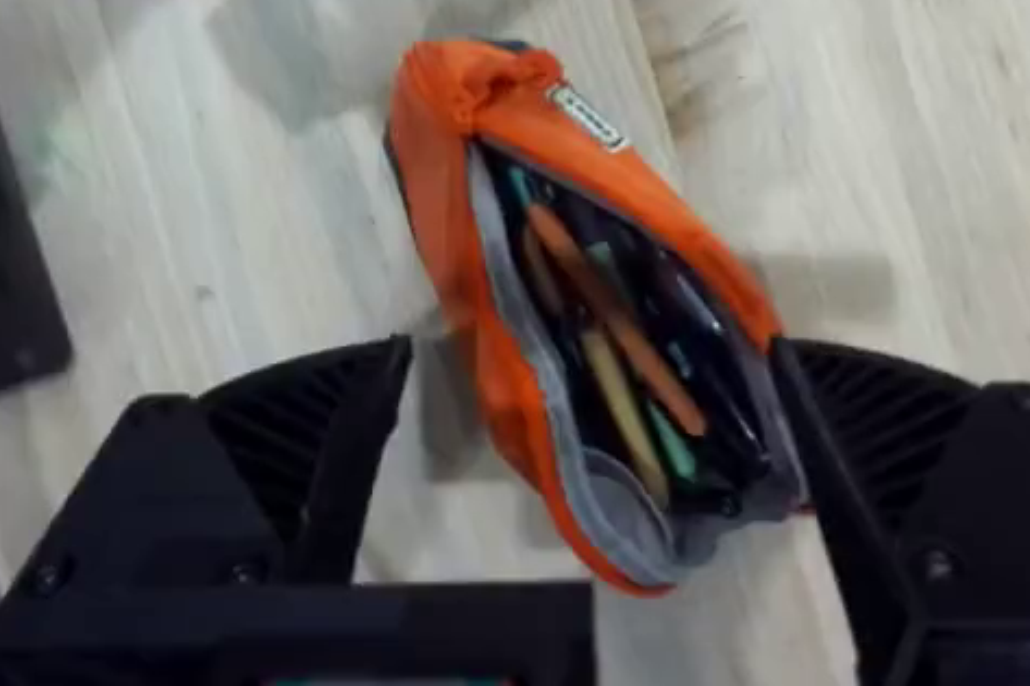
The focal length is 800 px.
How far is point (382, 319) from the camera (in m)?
0.359
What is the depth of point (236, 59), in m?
0.356
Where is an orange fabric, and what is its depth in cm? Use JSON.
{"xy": [469, 86], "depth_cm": 25.8}
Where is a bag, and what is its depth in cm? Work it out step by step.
Pixel: (612, 319)
Endpoints: (429, 41), (728, 530)
Span in pixels = √((728 - 429)² + (530 - 41)²) = 573 px
Actual span ≈ 21.9 cm
Distance from the camera = focal length · actual span / span in pixels = 800 · 21.9 / 573 = 30.6 cm
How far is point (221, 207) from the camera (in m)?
0.359
